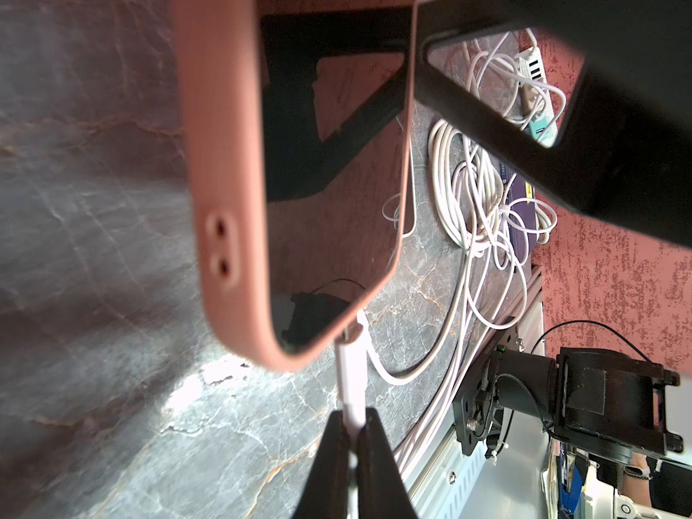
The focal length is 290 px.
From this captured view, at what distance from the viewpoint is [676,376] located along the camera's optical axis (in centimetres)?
23.5

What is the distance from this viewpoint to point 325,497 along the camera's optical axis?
0.202ft

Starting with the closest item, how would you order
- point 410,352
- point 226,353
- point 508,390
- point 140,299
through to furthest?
point 140,299 → point 226,353 → point 410,352 → point 508,390

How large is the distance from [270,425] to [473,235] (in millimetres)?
221

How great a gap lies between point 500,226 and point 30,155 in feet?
1.33

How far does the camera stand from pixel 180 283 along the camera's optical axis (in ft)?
0.39

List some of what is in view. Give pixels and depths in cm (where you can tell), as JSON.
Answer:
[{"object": "cable", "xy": [396, 377]}, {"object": "white plug", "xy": [351, 381], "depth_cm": 7.9}]

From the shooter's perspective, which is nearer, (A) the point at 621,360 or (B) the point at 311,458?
(B) the point at 311,458

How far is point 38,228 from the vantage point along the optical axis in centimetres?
9.1

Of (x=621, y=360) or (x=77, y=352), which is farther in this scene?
(x=621, y=360)

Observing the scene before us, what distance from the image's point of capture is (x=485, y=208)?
31.8cm

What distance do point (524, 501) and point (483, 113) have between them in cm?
60.5

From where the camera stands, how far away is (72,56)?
0.10m

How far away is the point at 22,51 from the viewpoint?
0.09 meters

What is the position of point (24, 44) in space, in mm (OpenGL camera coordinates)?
(-95, 60, -88)

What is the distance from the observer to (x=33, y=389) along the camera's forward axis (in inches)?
3.55

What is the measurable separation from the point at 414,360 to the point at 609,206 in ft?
0.61

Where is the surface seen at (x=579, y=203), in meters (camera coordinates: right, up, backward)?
(0.072, 0.016, -0.087)
